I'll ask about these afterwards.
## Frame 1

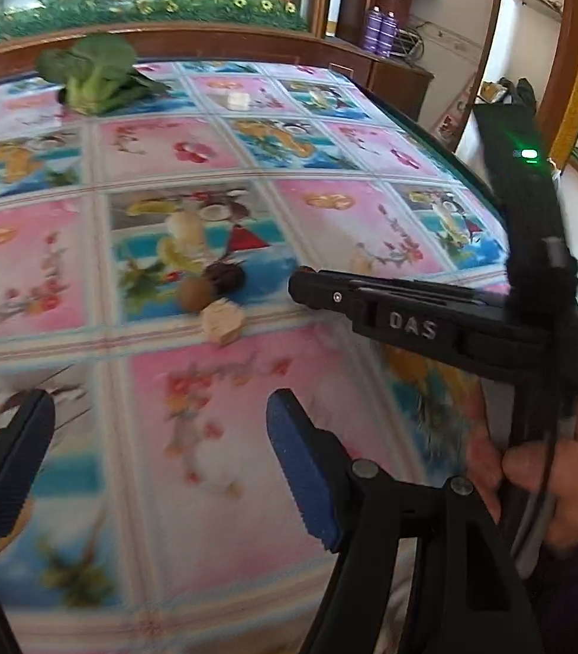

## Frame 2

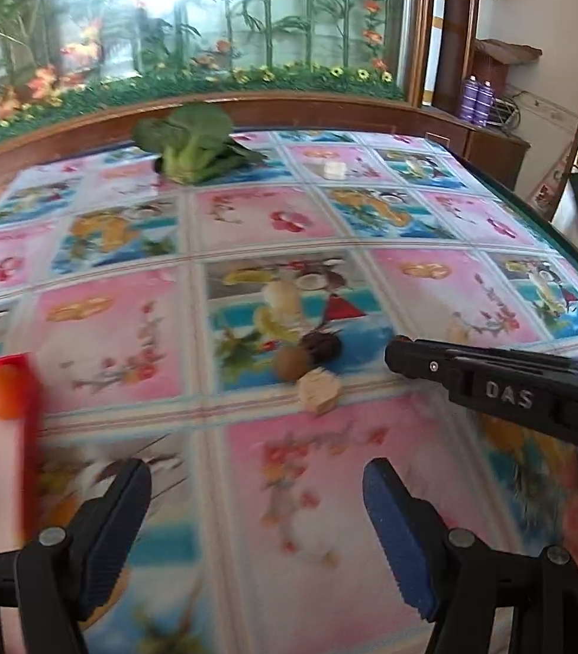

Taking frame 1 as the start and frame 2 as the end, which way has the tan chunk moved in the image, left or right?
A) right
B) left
A)

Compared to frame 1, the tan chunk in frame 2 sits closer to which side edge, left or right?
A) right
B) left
A)

